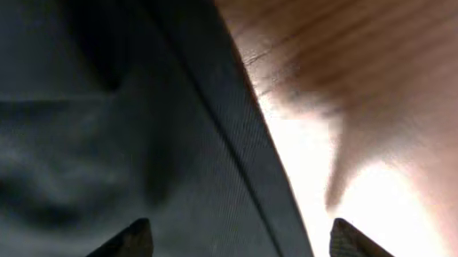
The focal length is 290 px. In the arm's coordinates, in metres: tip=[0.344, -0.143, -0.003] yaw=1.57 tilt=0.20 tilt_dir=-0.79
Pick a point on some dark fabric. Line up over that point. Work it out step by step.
Dark fabric: at (96, 105)
Where the gripper would land: (244, 218)
Offset right in the picture ≈ -0.045 m
Offset up in the picture ≈ 0.041 m
Picture right, in the arm's axes = (cos(yaw), sin(yaw)) = (cos(1.57), sin(1.57)) = (0.001, 1.000)
Picture up, in the arm's axes = (-sin(yaw), cos(yaw)) = (-1.000, 0.001)
Move = offset right · picture right + offset up · picture up = -0.045 · (0.001, 1.000) + 0.041 · (-1.000, 0.001) = (-0.041, -0.045) m
New position = tip + move = (0.344, -0.143) + (-0.041, -0.045) = (0.303, -0.188) m
Distance to move = √((-0.041)² + (-0.045)²) = 0.061 m
Lined up already (within 0.02 m)? 0.061 ≥ 0.02, so no
